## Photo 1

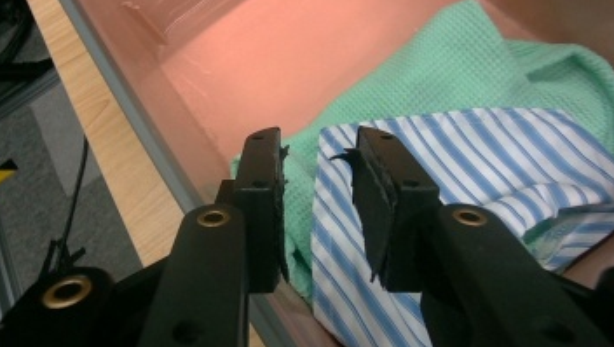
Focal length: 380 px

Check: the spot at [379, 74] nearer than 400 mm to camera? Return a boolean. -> True
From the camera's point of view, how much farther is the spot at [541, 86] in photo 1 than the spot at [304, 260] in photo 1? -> 34 mm
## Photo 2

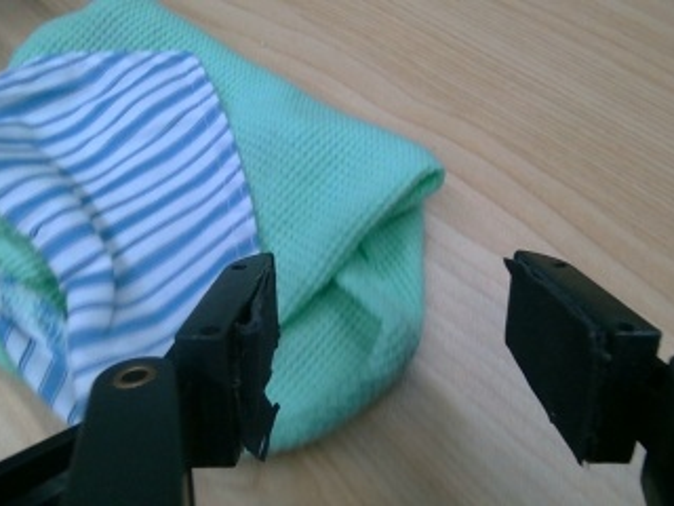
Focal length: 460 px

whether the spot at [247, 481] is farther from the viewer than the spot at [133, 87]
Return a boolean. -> False
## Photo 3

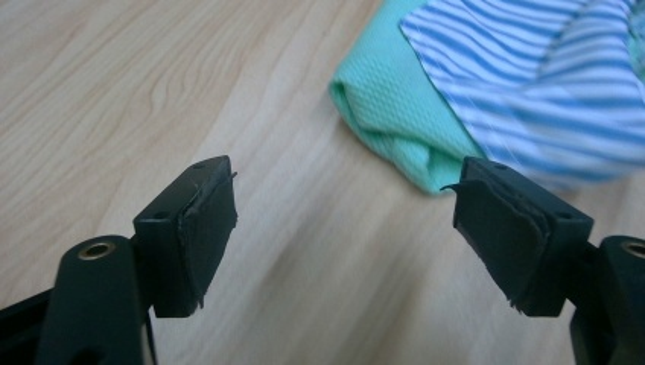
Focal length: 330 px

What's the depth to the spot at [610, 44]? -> 132 mm
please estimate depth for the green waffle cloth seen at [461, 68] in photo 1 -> 181 mm
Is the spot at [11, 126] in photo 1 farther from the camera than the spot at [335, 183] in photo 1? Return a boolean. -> True
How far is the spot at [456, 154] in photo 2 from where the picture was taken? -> 172 mm
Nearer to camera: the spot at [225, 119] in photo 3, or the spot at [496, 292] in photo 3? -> The spot at [496, 292] in photo 3
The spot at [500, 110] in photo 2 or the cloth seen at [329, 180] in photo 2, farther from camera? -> The spot at [500, 110] in photo 2
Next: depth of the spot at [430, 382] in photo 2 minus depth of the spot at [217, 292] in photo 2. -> 51 mm
